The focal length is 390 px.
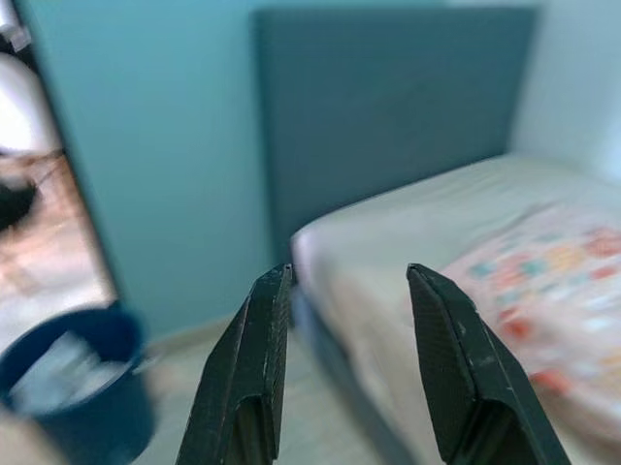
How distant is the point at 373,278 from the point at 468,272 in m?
0.206

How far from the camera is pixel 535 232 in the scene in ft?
2.135

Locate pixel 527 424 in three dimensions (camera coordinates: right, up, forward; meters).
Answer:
(0.035, -0.032, 0.063)

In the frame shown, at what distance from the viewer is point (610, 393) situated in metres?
0.436

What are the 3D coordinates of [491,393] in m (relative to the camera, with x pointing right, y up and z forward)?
(0.032, -0.029, 0.068)

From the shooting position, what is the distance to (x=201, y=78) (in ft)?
2.892

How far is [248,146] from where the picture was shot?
0.997 metres

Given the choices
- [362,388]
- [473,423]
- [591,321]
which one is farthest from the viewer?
[362,388]

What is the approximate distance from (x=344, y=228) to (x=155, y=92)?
0.525 m

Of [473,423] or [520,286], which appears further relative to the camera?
[520,286]

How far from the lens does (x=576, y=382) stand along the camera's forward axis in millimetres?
462

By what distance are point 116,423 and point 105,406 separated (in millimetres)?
63

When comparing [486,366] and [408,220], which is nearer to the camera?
[486,366]

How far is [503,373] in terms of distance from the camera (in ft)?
0.234

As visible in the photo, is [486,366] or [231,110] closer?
[486,366]

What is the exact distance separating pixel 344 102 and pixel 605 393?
0.741 metres

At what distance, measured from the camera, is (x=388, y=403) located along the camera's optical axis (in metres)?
0.737

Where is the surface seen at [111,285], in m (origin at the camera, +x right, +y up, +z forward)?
(-0.498, -0.140, 0.987)

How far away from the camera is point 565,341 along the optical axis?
0.476m

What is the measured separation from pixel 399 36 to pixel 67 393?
1.146 meters

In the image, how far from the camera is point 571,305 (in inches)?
19.61

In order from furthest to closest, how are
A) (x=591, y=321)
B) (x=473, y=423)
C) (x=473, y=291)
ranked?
1. (x=473, y=291)
2. (x=591, y=321)
3. (x=473, y=423)

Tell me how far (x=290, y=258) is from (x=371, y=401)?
0.430 metres
